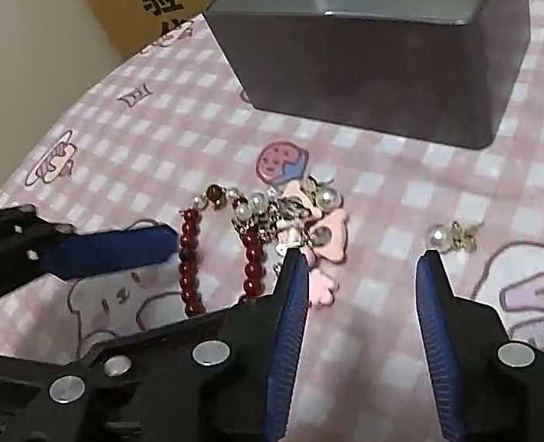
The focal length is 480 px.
Tell me how far into the scene the spot at [171, 406] sits, measured from the camera.

7.0 centimeters.

Tell me how far into the scene the spot at [385, 365] sits, measured from the camera.

16.0 centimeters.

Tell me how far into the scene the spot at [465, 133] sits, measured from the camera.

19.0 centimeters.

Tell me how far into the scene the spot at [409, 255] sits, measured from the camera.

18.1 centimeters.

Tell me how far into the scene the spot at [300, 180] sits, measured from the camera.

22.5 centimeters.

Tell me how far into the scene the spot at [19, 176] sits, measured from the camera.

34.1 centimeters.

So how far away from us is the spot at [64, 216] in this picture?

It's roughly 28.6 centimeters from the lens.

Distance, the spot at [300, 180] to the spot at [19, 176]?

The distance is about 24.3 centimeters.

